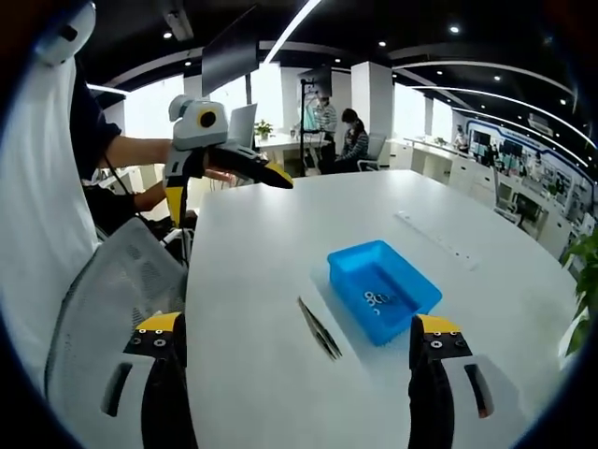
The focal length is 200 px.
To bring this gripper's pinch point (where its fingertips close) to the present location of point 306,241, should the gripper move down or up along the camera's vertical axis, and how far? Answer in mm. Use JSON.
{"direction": "up", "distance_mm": 32}

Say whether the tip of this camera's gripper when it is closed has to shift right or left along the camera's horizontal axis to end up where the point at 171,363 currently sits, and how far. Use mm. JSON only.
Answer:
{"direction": "left", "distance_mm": 58}

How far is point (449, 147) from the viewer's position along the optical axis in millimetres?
3639

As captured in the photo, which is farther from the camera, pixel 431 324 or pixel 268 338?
pixel 268 338

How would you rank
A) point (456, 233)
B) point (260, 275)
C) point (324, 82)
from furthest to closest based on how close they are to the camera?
point (324, 82) → point (456, 233) → point (260, 275)

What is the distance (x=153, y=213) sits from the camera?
7.746 feet

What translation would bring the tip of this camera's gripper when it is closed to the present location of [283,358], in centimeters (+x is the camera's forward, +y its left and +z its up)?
(9.0, 2.6, -10.6)

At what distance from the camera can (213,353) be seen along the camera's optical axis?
0.701 feet

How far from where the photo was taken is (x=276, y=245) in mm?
434

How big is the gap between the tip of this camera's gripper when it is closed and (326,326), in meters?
0.159

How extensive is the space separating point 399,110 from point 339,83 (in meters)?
1.672

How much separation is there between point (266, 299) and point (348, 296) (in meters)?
0.130

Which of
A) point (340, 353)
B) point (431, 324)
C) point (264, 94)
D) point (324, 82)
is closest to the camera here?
point (431, 324)

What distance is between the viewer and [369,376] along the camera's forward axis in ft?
0.607

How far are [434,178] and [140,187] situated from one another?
16.928 feet

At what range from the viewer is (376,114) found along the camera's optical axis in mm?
3519

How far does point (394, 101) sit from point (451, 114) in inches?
96.54

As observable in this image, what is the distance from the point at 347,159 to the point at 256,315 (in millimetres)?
2187

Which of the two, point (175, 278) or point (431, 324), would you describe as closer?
point (431, 324)

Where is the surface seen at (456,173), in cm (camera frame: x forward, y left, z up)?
(189.0, -201.9, 71.3)

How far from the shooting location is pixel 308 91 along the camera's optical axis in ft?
5.505

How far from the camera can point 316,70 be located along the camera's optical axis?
4.873 feet

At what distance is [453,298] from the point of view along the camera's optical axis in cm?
26.7

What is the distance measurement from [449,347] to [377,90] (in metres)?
4.638

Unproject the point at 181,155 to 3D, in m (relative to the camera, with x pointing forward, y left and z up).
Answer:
(0.212, 0.154, 0.095)

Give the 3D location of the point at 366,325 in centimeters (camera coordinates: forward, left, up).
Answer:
(23.8, -9.1, -13.2)
